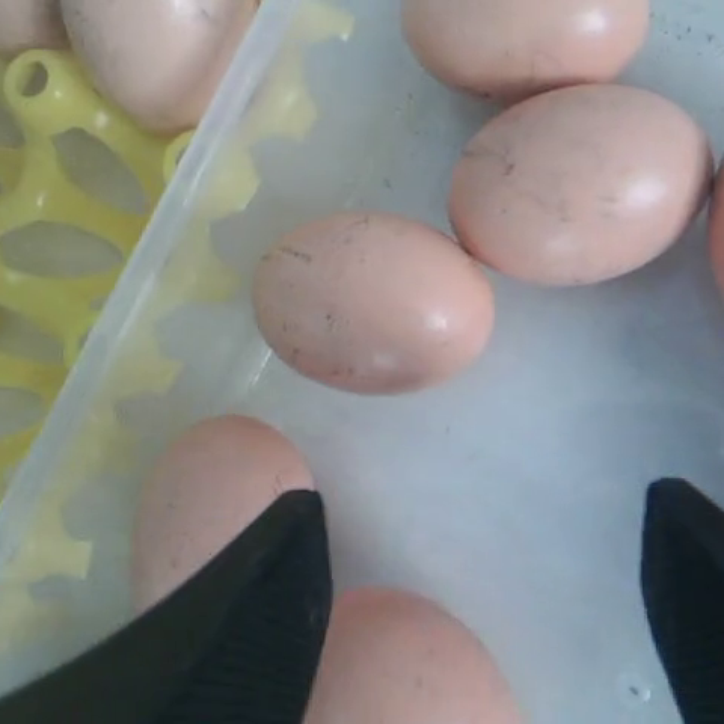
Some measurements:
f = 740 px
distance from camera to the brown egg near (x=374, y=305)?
approx. 16.0 centimeters
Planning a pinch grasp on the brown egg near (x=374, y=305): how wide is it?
approx. 5.4 centimeters
